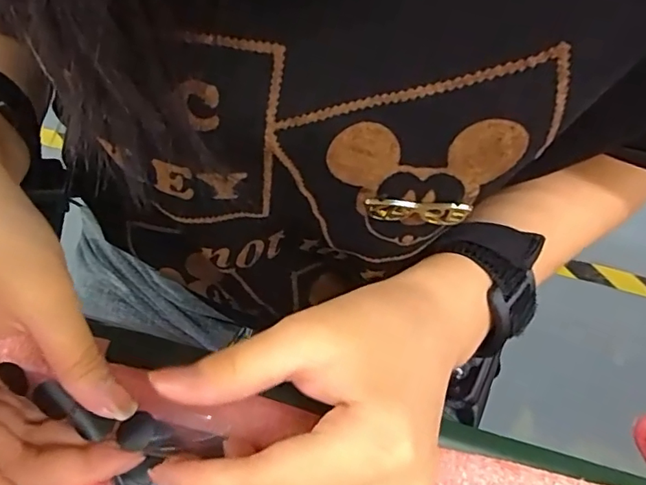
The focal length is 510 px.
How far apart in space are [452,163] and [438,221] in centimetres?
3.0

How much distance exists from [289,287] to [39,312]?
13.7 cm

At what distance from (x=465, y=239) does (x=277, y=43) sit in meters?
0.118

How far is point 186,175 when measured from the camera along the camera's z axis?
190mm

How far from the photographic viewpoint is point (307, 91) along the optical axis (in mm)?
160

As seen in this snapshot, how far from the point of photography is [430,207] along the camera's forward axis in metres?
0.187

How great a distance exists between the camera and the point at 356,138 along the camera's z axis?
0.167m

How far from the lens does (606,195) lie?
29.1 cm

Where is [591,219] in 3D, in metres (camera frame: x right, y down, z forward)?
(0.136, -0.011, 0.290)

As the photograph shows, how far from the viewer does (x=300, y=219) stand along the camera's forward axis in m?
0.217

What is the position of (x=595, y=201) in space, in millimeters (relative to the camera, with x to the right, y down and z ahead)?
(139, -21, 292)

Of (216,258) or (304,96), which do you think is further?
(216,258)

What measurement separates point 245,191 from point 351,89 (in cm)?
6.2

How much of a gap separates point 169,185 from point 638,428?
109.1cm

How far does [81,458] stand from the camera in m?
0.151

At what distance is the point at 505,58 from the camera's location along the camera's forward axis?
145 mm

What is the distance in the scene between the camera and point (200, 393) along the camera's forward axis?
0.491 ft

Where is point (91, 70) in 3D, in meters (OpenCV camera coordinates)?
(-0.066, -0.049, 0.138)
